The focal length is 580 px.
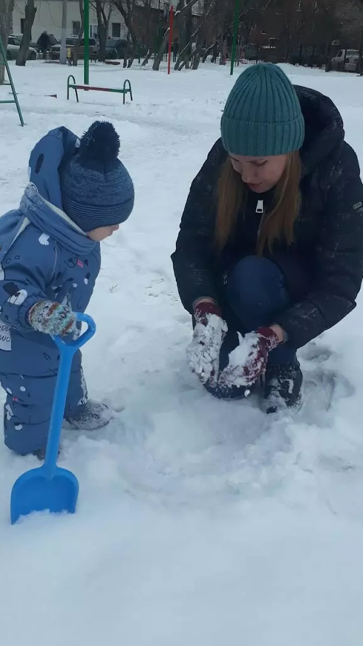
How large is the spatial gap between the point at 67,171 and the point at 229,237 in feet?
2.14

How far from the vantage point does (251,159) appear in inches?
61.4

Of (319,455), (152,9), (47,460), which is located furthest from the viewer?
(152,9)

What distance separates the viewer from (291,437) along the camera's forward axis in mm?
1711

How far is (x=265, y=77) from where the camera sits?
1.49 m

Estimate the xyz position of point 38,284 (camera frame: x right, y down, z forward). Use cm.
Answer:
(-35, -9, 141)

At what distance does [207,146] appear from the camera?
598 centimetres

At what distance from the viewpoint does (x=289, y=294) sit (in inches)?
73.3

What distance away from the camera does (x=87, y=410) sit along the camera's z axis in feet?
5.94

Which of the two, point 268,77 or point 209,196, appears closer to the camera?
point 268,77

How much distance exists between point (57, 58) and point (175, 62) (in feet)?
20.7

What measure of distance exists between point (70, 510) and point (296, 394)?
81cm

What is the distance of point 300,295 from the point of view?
1.87 metres

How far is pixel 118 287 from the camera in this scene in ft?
8.91

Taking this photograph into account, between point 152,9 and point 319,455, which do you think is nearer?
point 319,455

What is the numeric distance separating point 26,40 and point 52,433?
62.3 ft

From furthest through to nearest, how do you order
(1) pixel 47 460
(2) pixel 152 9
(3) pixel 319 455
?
(2) pixel 152 9, (3) pixel 319 455, (1) pixel 47 460

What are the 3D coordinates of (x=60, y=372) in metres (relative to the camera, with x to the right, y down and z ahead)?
(-0.27, 0.11, 1.30)

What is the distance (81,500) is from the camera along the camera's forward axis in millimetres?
1467

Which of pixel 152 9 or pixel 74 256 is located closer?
pixel 74 256

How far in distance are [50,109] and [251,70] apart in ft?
21.7

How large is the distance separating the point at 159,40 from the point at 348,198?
67.3 feet

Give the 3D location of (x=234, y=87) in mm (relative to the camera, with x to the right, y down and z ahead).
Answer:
(144, -643, 1574)
